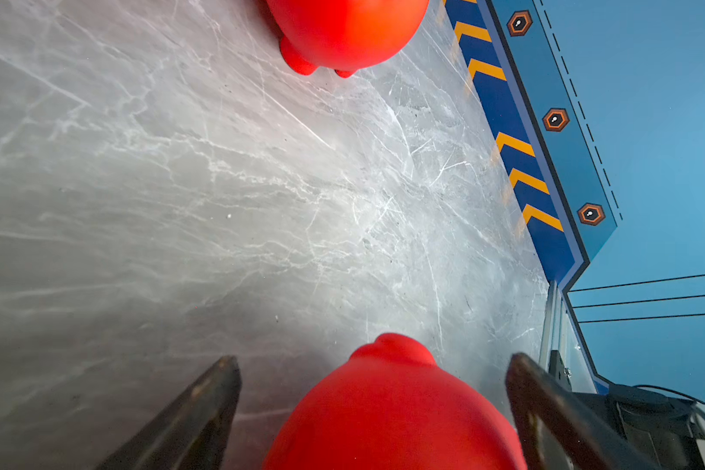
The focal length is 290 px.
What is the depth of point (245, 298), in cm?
13.7
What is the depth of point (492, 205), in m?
0.464
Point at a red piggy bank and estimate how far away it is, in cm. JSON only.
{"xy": [346, 0], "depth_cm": 15.2}
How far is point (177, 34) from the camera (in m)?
0.146
